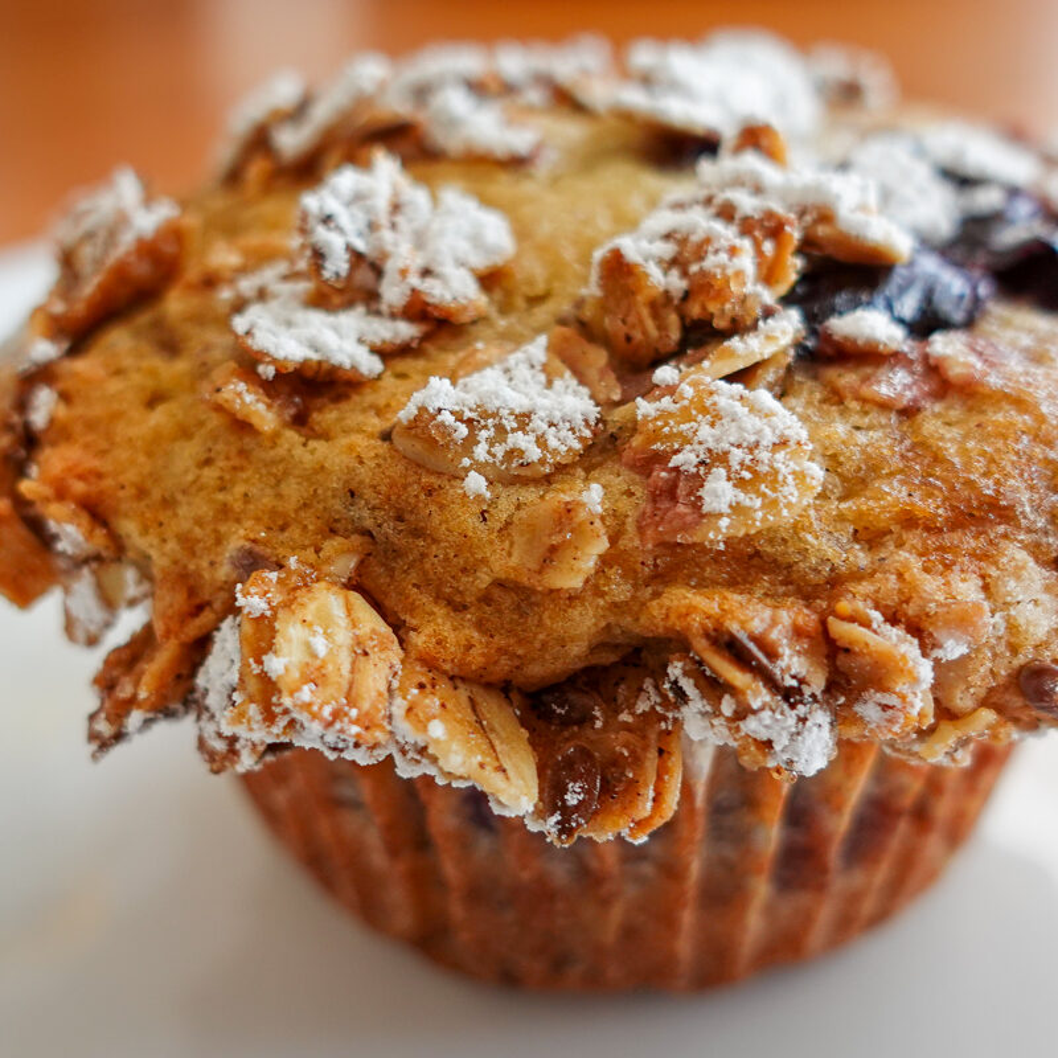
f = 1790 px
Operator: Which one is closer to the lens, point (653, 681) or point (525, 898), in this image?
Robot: Point (653, 681).
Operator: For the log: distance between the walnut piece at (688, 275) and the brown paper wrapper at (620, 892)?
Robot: 5.3 cm.
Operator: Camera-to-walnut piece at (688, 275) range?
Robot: 13.5 cm.
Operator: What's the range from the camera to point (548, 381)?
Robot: 13.5 cm.
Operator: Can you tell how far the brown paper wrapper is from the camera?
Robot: 15.2 cm.
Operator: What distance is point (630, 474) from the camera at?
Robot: 13.1 cm.
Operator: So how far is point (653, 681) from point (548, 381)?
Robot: 2.4 cm.
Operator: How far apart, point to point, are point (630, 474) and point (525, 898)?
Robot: 4.3 cm.
